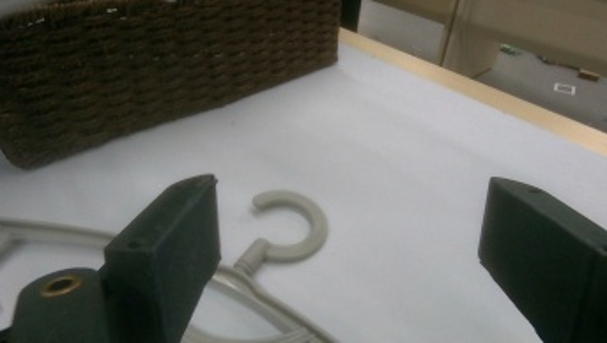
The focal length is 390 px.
How much distance separates the camera from the surface at (459, 16)? Round it. Reply in plain English.
Answer: I'd say 1.75 m.
Guess how far the surface at (264, 154) is from the lens. Round it. Reply in plain English.
Answer: Close to 0.36 m.
Quick check: how far is the surface at (459, 16) from the surface at (264, 154)? Round it. Reply in plain English.
Answer: approx 1.74 m
Looking at this photo, what's the depth of the surface at (393, 105)? Round it. Reply in plain English.
Answer: It's 0.44 m away.
Where along the depth axis is the surface at (354, 335), counting from the camera? Round it. Reply in plain English.
Answer: Somewhere near 0.22 m.
If you measured from the camera, would the surface at (335, 269) or the surface at (91, 30) be closer? Reply in plain English.
Answer: Looks like the surface at (335, 269).
So how far away from us is the surface at (533, 39) in this picture? Round it. Reply in plain English.
Answer: I'd say 1.55 m.
Estimate the distance that separates the surface at (354, 335) and the surface at (533, 39). Round it. Reply in plain English.
Answer: approx 1.74 m
